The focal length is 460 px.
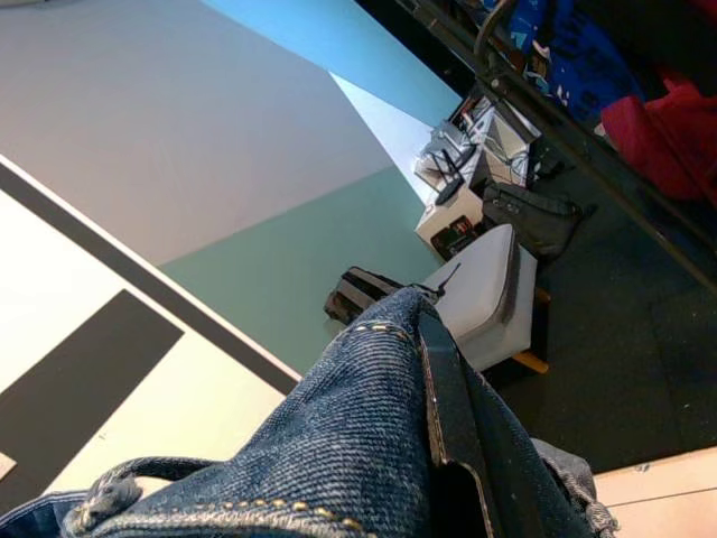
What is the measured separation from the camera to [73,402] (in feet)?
3.582

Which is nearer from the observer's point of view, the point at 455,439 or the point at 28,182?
the point at 455,439

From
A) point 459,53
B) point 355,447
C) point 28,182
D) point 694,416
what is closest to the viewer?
point 355,447

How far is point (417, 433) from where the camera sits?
69mm

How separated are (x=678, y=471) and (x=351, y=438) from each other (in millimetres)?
1148

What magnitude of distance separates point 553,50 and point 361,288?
3.261ft

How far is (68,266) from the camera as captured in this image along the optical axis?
1.244 metres

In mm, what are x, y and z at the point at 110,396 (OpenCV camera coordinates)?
(-624, 336, 1140)

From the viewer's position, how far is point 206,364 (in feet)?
4.292

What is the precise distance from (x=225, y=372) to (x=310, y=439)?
1.347 meters

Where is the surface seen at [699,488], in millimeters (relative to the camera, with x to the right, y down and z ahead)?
(655, 433, 876)

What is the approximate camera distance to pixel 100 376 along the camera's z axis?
1152 mm

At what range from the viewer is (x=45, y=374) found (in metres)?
1.089

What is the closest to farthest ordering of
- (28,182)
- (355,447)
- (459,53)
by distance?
(355,447), (459,53), (28,182)

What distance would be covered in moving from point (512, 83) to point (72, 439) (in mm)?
1185

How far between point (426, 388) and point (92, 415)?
1.263m

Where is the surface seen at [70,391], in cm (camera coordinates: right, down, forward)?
(-70.0, 31.3, 109.9)

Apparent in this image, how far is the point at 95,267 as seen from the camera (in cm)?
128.4

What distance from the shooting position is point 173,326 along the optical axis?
1.319m

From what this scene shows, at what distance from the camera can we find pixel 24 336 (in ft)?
3.630

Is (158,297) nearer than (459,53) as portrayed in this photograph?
No

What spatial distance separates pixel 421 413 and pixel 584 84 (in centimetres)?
88.0

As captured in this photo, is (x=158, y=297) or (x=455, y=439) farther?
(x=158, y=297)
